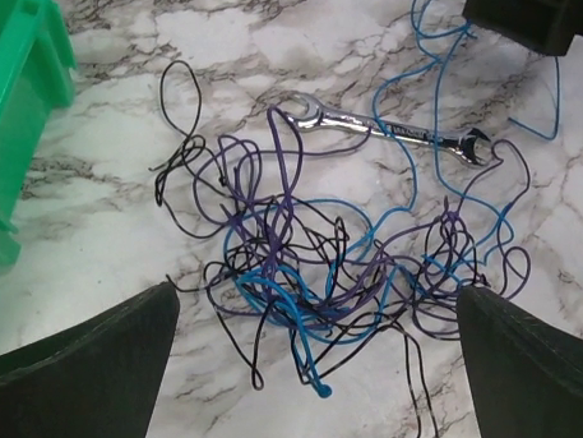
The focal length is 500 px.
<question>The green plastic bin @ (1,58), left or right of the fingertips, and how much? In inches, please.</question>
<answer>Left: 5.0 in.</answer>
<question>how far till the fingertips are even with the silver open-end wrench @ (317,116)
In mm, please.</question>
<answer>About 180 mm.</answer>
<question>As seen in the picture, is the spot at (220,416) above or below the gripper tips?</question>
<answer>Below.</answer>
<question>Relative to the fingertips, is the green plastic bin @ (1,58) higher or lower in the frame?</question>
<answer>Higher.</answer>
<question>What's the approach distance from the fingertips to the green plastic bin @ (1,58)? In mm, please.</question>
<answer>About 96 mm.</answer>
